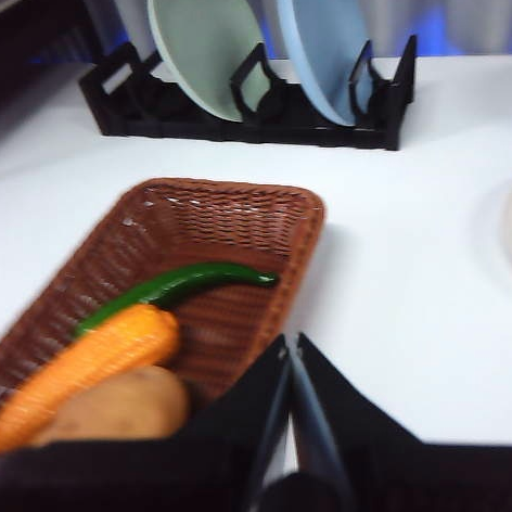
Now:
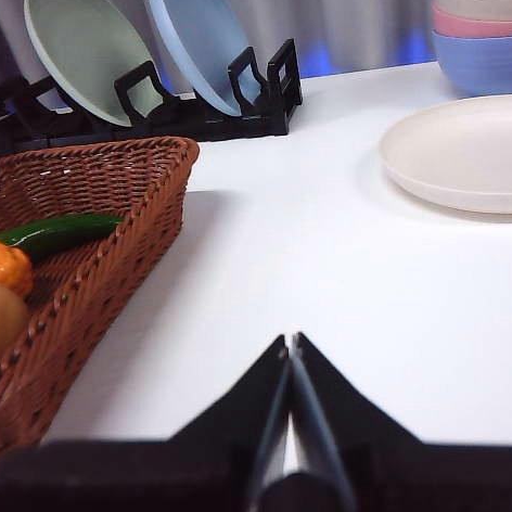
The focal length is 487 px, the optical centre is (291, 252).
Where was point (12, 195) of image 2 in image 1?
[146, 222]
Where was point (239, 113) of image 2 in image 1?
[352, 124]
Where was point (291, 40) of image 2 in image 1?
[412, 40]
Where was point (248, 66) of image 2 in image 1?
[365, 67]
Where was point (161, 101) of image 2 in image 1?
[268, 87]
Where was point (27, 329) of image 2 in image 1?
hidden
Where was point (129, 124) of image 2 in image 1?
[240, 119]
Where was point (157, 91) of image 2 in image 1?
[266, 75]
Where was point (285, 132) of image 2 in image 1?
[397, 146]
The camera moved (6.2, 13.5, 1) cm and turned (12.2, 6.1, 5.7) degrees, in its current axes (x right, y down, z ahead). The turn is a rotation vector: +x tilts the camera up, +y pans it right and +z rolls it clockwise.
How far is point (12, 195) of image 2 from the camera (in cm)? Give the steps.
In image 1: (146, 222)
Lens distortion: small
Corrected for the turn = (146, 222) rotated by (-12.2, -6.1, -5.7) degrees = (88, 345)
Parallax in y = 345 - 195 = 150 px
Pixels from centre = 345 - 252 = 93 px
Depth = (focal length * move down - pixels from centre * move ahead) / parallax = (487 * 13.5 - 93 * 1) / 150 = (6574.5 - 93) / 150 = 6481.5 / 150 = 43.2 cm
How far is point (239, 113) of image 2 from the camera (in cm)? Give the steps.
In image 1: (352, 124)
Lens distortion: small
Corrected for the turn = (352, 124) rotated by (-12.2, -6.1, -5.7) degrees = (291, 228)
Parallax in y = 228 - 113 = 115 px
Pixels from centre = 228 - 252 = -24 px
Depth = (focal length * move down - pixels from centre * move ahead) / parallax = (487 * 13.5 - (-24) * 1) / 115 = (6574.5 - (-24)) / 115 = 6598.5 / 115 = 57.4 cm
